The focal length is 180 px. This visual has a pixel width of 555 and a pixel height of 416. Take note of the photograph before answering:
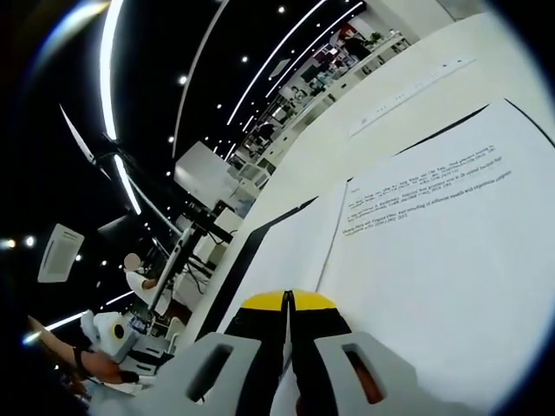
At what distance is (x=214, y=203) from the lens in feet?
14.348

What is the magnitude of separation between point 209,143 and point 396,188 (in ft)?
19.462

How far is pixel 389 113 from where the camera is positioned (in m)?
0.230

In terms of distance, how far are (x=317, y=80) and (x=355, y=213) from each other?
5755mm

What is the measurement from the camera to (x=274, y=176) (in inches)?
28.09

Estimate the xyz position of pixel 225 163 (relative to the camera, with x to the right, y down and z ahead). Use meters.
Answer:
(-1.572, -1.299, 4.596)

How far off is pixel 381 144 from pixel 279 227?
0.200 metres

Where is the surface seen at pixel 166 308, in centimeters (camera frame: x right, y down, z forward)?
(-136.6, 113.0, 159.8)

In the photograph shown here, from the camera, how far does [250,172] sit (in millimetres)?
3262

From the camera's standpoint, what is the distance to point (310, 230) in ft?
0.674

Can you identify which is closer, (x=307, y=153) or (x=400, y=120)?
(x=400, y=120)

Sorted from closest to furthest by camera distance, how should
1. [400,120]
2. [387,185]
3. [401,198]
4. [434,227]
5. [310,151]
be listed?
[434,227], [401,198], [387,185], [400,120], [310,151]

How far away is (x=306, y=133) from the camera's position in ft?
2.659

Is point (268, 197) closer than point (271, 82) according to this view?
Yes

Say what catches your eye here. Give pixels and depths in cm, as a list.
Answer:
- printed page (434, 250): 7.1 cm

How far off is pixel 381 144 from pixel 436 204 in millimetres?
144

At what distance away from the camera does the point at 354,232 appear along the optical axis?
0.139 metres

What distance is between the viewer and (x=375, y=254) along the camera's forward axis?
4.23 inches
